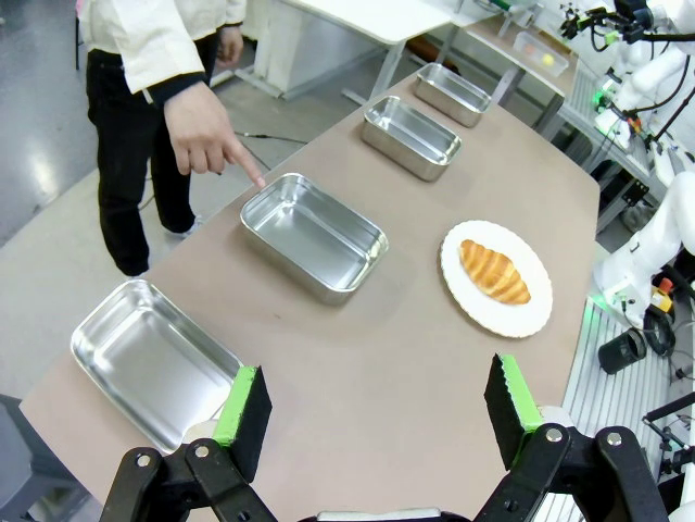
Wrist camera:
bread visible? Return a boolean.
true
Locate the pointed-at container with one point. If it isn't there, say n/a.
(314, 234)
